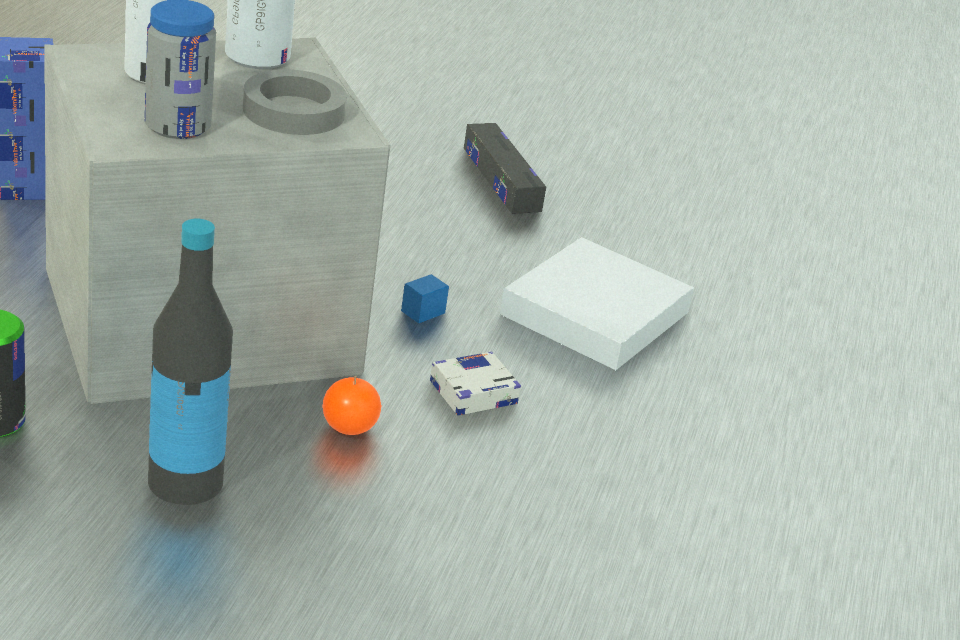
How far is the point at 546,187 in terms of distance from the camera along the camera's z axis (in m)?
2.343

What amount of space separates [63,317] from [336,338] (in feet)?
1.047

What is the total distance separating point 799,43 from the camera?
9.656 feet

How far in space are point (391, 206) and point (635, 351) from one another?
1.423 ft

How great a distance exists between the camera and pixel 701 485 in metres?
1.800

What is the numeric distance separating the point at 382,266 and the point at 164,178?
48.7cm

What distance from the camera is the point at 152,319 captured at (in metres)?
1.745

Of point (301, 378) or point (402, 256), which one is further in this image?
point (402, 256)

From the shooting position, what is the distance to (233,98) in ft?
5.849

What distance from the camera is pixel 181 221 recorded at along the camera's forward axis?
1693 mm

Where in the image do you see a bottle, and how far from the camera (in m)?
(190, 379), 1.574 m

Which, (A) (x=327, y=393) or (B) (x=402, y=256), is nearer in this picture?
(A) (x=327, y=393)

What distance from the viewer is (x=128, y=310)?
172.8 cm

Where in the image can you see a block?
[424,298]

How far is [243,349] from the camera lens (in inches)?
71.26

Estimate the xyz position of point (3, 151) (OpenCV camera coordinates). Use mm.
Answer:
(-599, -212, 2074)

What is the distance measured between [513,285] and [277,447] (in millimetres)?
414

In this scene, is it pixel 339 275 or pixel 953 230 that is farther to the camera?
pixel 953 230

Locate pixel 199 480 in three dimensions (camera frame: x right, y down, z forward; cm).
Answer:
(-28.0, 16.0, 164.5)
